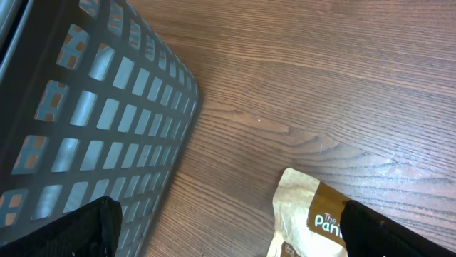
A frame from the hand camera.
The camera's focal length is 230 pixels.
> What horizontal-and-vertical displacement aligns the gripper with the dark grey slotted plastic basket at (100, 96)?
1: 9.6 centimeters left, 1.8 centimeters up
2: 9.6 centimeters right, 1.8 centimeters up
1: 9.6 centimeters left, 1.8 centimeters up
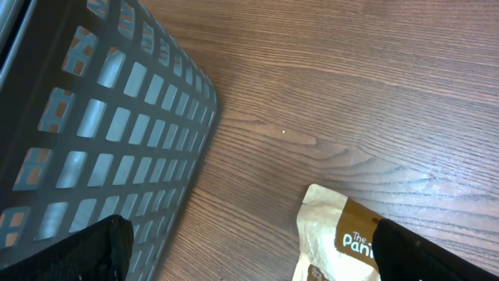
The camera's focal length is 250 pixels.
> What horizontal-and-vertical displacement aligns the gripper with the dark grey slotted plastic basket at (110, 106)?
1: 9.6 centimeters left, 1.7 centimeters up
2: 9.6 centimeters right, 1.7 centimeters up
1: 9.6 centimeters left, 1.7 centimeters up
